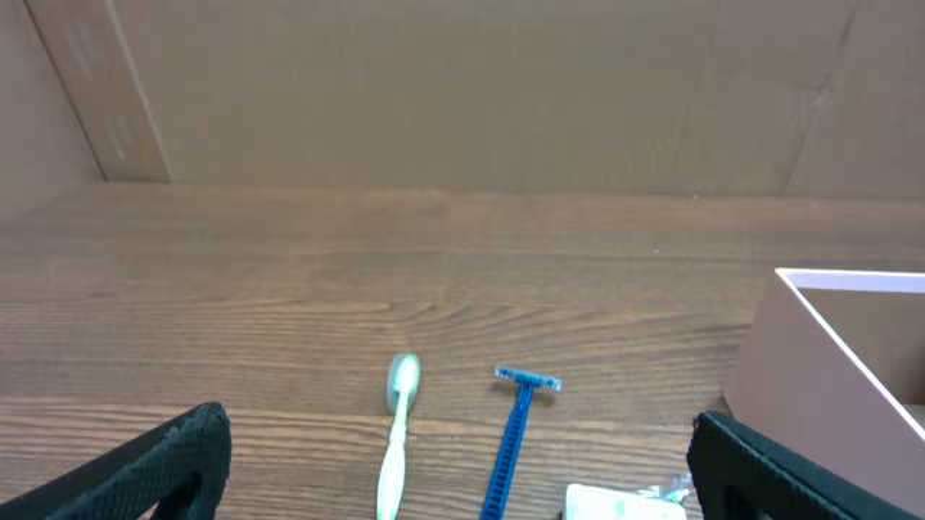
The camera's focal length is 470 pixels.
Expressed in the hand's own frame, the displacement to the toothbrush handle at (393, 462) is 4 centimeters left, 14 centimeters down and 11 centimeters forward.
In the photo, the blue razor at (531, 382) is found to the right of the gripper.
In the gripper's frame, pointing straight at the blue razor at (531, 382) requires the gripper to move down.
